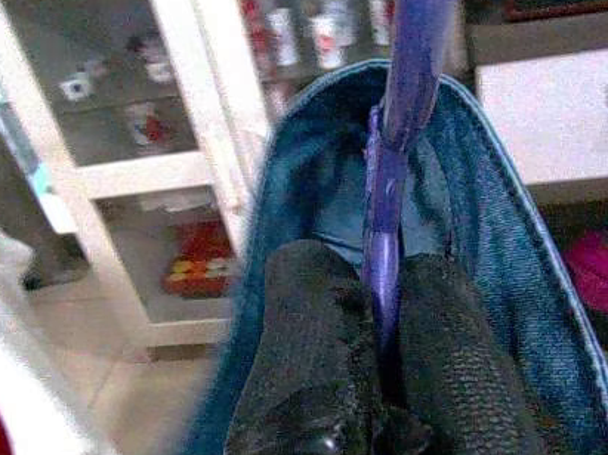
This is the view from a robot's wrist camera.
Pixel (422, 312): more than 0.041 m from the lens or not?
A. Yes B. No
A
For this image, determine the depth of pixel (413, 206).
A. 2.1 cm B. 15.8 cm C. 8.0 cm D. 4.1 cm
B
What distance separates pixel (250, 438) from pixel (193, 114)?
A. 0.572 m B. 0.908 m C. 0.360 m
B
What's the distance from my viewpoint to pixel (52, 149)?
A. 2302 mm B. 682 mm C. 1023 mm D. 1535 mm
C
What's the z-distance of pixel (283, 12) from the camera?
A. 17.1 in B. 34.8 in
B
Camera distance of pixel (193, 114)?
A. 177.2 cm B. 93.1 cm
B
